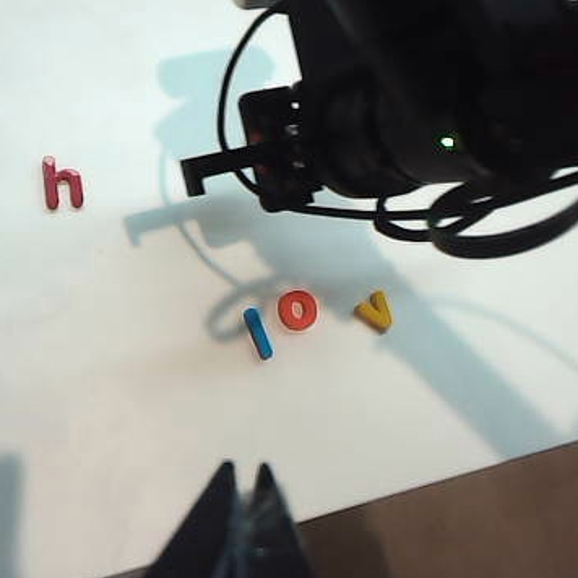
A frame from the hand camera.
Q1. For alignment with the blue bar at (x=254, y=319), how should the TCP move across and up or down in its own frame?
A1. left 31 millimetres and down 200 millimetres

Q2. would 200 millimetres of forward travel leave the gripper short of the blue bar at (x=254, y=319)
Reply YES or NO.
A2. YES

